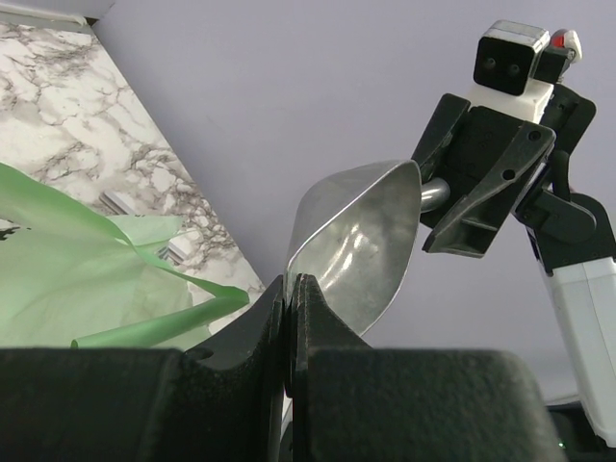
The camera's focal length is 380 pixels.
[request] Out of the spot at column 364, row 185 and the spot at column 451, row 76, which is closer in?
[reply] spot at column 364, row 185
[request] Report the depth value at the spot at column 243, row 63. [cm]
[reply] 64.1
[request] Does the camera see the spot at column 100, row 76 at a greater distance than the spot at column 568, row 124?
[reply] Yes
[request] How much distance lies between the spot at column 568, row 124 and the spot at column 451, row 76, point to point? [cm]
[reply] 27.5
